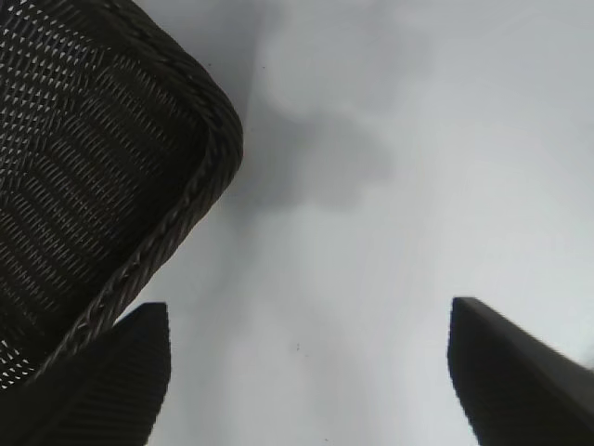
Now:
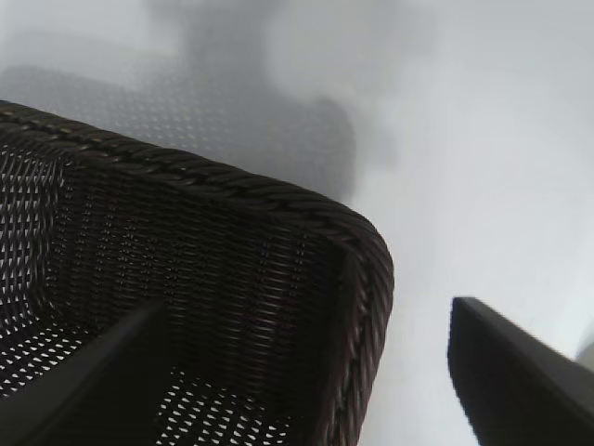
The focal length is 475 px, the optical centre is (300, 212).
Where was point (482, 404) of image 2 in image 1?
on the gripper
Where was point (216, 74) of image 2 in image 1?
hidden
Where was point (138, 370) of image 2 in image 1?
on the gripper
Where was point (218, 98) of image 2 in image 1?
hidden
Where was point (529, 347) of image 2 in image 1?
on the gripper
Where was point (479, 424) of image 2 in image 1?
on the gripper
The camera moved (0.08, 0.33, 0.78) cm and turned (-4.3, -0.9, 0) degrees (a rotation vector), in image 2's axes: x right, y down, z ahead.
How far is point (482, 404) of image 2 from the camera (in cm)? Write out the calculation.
Match in image 1: it moves with the camera, so can't triangulate
Depth ≈ 10.3 cm
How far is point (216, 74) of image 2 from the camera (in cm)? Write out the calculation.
Match in image 1: hidden, so can't triangulate
Depth ≈ 33.5 cm
